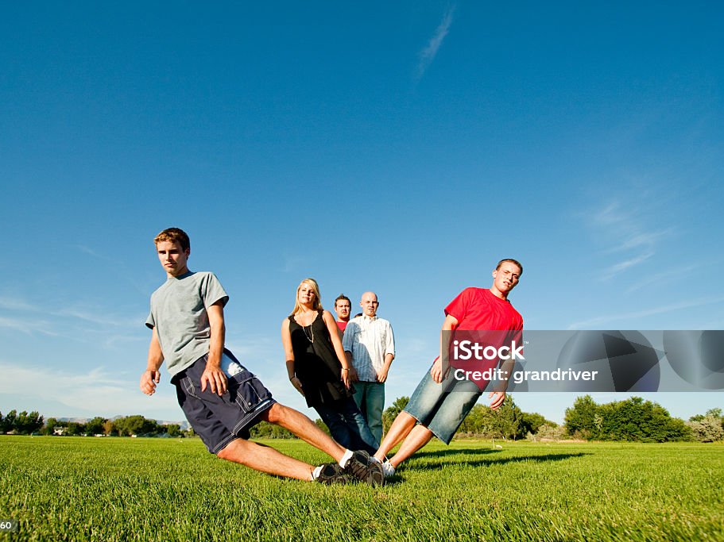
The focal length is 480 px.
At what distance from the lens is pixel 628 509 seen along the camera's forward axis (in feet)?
8.40

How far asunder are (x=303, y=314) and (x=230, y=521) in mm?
3230

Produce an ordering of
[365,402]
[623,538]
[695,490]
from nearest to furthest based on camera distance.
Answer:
[623,538]
[695,490]
[365,402]

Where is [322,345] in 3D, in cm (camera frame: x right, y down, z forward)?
(-45, 85, 535)

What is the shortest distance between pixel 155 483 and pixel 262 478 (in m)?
0.91

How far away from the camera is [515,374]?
17.5ft

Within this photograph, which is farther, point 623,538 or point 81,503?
point 81,503

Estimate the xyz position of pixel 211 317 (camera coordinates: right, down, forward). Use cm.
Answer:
(-125, 40, 395)

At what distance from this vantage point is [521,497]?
3.19 meters

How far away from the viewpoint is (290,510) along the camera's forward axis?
2.65 meters

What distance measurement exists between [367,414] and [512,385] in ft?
6.62

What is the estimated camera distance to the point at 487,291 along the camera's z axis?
17.2 ft

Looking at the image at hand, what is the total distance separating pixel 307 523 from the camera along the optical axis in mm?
2371

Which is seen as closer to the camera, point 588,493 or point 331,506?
point 331,506

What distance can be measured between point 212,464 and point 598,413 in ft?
256

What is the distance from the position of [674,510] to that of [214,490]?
114 inches

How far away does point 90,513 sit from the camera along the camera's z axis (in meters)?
2.58

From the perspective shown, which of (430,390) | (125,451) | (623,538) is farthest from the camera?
(125,451)

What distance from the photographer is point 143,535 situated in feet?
7.16

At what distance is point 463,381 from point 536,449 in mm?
8972

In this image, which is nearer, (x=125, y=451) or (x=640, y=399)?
(x=125, y=451)

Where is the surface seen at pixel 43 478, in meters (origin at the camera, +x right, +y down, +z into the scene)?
(-2.68, 1.76, 4.00)

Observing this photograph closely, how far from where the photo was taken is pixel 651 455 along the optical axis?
29.4ft
